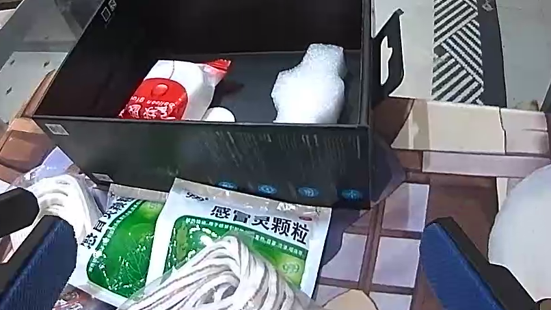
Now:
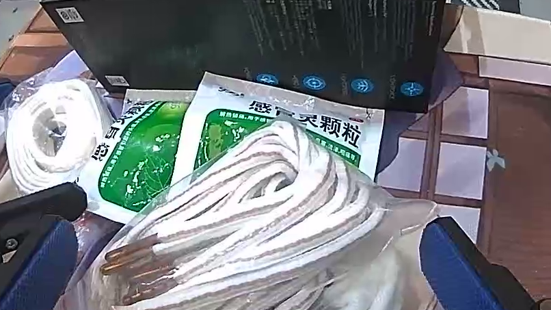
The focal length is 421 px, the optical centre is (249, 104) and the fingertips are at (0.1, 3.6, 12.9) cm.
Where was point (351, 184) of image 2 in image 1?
[278, 295]
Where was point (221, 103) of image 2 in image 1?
[187, 210]
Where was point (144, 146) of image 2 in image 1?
[126, 241]
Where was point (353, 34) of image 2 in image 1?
[293, 159]
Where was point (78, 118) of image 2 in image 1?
[71, 211]
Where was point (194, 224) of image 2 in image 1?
out of view
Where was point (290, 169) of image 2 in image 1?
[234, 279]
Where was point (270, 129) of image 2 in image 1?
[221, 243]
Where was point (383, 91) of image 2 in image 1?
[327, 195]
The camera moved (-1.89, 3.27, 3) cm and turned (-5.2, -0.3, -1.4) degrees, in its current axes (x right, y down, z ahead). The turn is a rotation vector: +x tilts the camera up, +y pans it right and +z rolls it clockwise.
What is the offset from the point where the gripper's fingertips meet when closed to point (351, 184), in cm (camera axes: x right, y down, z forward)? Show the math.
In image 1: (278, 295)
Lens distortion: significant, but it mostly cancels in the depth
With the camera's turn undone = (278, 295) rotated by (5.2, 0.3, 1.4) degrees = (275, 251)
Parallax in x = 275 − 351 = -76 px
Pixels from centre = 275 − 249 = 26 px
Depth = (focal length × move right − pixels from centre × move ahead) ÷ parallax = (421 × (-1.89) − 26 × 3) ÷ (-76) = (-795.69 − 78) ÷ (-76) = -873.69 ÷ (-76) = 11.5 cm
Right of the camera = (x − centre x) × depth ÷ focal length = (351 − 249) × 11.5 ÷ 421 = 2.8 cm
Down from the camera = (y − centre y) × depth ÷ focal length = (184 − 104) × 11.5 ÷ 421 = 2.2 cm
Offset = (right, down, depth) − fingertips = (2.8, 2.2, 11.5) − (0.1, 3.6, 12.9) = (2.7, -1.4, -1.4) cm
Would closing now pinch that exact spot? maybe
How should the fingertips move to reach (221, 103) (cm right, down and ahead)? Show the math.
In image 1: (187, 210)
Lens distortion: small
With the camera's turn undone = (187, 210) rotated by (5.2, 0.3, 1.4) degrees = (188, 169)
Parallax in y = 169 − 103 = 66 px
Pixels from centre = 169 − 104 = 65 px
Depth = (focal length × move down − pixels from centre × move ahead) ÷ parallax = (421 × 3.27 − 65 × 3) ÷ 66 = (1376.67 − 195) ÷ 66 = 1181.67 ÷ 66 = 17.9 cm
Right of the camera = (x − centre x) × depth ÷ focal length = (221 − 249) × 17.9 ÷ 421 = -1.2 cm
Down from the camera = (y − centre y) × depth ÷ focal length = (103 − 104) × 17.9 ÷ 421 = 0.0 cm
Offset = (right, down, depth) − fingertips = (-1.2, 0.0, 17.9) − (0.1, 3.6, 12.9) = (-1.3, -3.6, 5.0) cm
Would closing now pinch that exact spot? no
